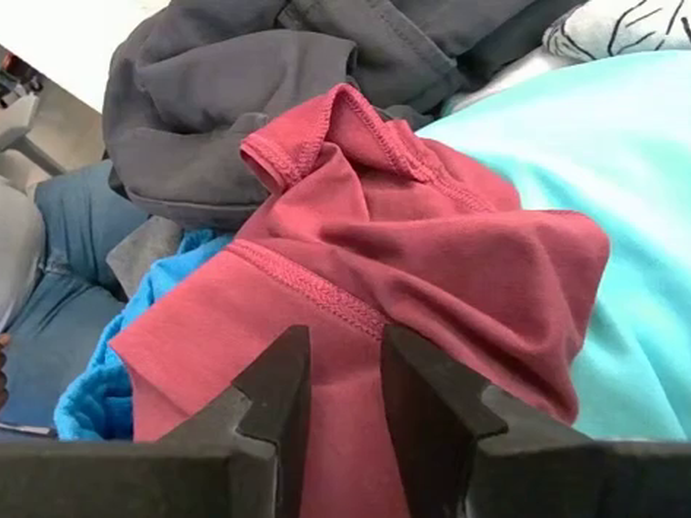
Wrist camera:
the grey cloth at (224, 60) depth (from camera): 23.2cm.
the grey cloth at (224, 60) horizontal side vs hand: Left.
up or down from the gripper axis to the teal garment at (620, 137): Up.
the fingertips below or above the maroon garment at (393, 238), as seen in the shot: Below.
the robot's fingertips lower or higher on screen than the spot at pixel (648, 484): Higher.
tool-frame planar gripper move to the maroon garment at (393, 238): Right 1.4cm, then up 2.1cm.
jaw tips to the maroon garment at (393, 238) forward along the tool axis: 1.4cm.
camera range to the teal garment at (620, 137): 14.2cm.
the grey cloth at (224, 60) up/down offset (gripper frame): Up 6.8cm.
